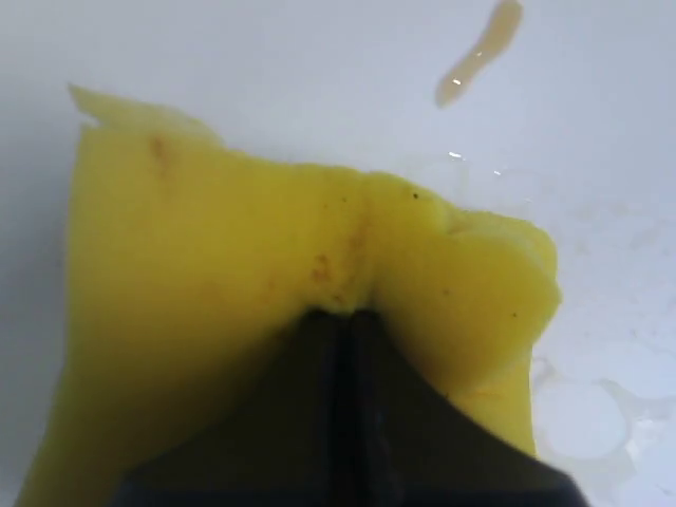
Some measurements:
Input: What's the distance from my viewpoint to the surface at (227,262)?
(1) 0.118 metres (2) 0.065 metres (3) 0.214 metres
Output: 1
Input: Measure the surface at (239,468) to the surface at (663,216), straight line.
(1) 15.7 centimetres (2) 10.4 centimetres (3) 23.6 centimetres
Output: 1
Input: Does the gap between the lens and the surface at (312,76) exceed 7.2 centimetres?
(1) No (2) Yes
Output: 2
